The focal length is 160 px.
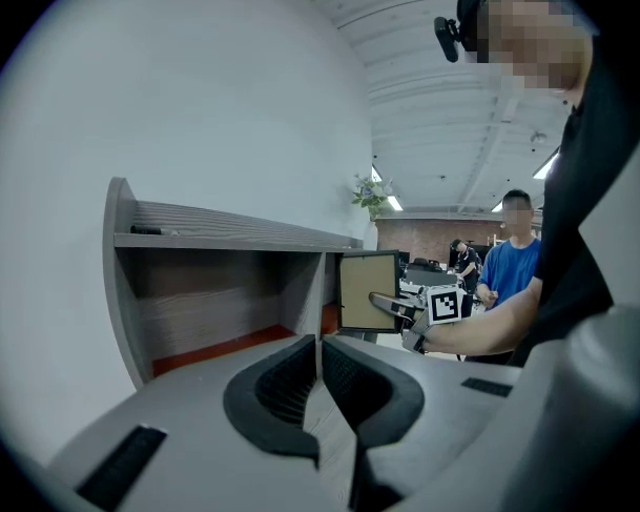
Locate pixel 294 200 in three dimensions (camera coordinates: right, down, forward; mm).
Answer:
(-69, -153, 417)

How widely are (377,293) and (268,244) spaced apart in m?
0.273

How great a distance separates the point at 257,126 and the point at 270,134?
0.038m

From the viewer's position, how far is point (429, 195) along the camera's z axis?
11.725 feet

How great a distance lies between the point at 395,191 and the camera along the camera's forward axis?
3828mm

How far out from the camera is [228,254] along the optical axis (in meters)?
0.290

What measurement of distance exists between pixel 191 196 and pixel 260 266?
201 millimetres

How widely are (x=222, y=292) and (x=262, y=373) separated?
0.913 feet

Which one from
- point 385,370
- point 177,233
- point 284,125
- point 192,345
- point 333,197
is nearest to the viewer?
point 385,370

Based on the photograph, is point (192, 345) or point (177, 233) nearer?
point (177, 233)

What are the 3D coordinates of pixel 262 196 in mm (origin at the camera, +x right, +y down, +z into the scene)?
(-131, -136, 336)

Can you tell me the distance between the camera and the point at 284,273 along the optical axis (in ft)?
1.250

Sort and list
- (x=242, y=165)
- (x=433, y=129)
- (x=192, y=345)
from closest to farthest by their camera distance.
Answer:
(x=192, y=345)
(x=242, y=165)
(x=433, y=129)

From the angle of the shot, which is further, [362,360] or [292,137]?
[292,137]

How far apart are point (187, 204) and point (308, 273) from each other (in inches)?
10.40

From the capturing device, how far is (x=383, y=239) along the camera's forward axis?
5062 millimetres

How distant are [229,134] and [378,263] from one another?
435 millimetres

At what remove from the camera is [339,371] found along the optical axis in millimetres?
85

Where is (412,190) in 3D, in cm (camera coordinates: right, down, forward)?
(237.0, -168.0, 358.5)

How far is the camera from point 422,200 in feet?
12.937

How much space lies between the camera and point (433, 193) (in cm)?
347.6

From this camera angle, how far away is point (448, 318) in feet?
0.793

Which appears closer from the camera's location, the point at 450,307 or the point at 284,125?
the point at 450,307
